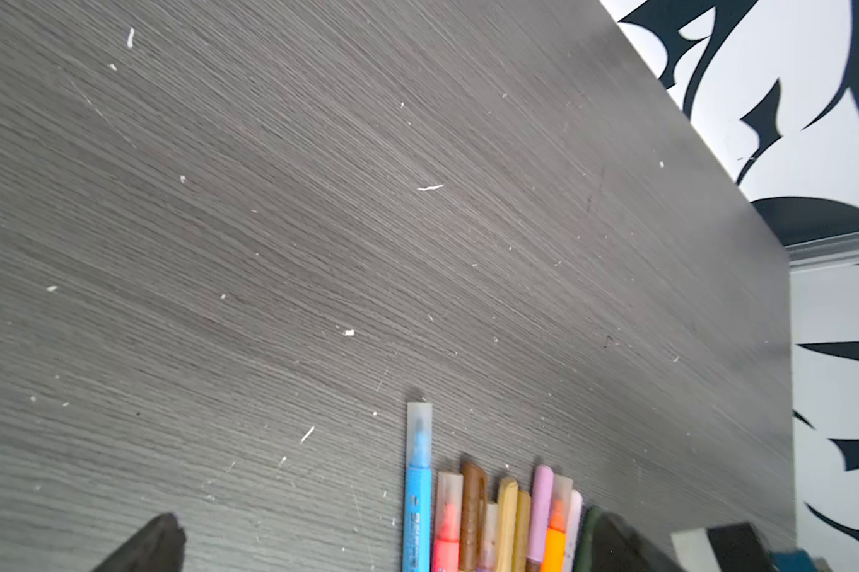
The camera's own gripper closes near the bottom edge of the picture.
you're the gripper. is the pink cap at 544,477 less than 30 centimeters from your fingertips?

Yes.

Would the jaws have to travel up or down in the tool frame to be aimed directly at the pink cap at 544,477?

Down.

